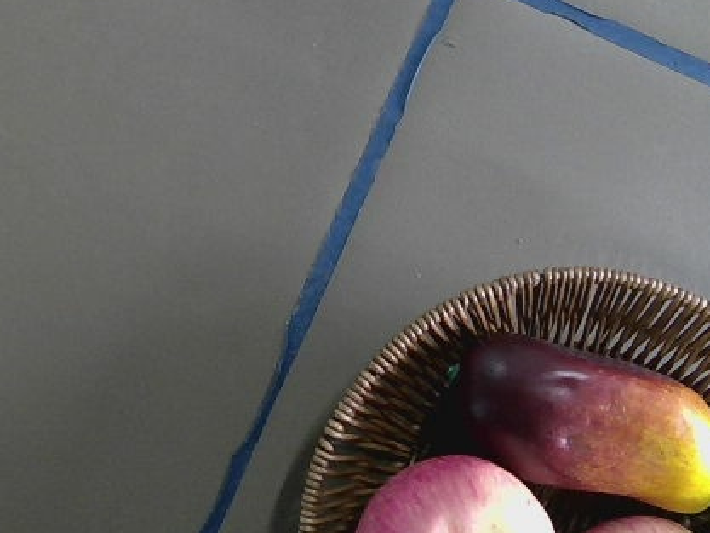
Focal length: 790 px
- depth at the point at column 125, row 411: 370 mm
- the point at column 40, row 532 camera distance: 367 mm
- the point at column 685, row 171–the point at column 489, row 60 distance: 108 mm
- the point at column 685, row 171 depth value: 375 mm
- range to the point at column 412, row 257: 373 mm
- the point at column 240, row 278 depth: 373 mm
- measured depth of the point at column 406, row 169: 375 mm
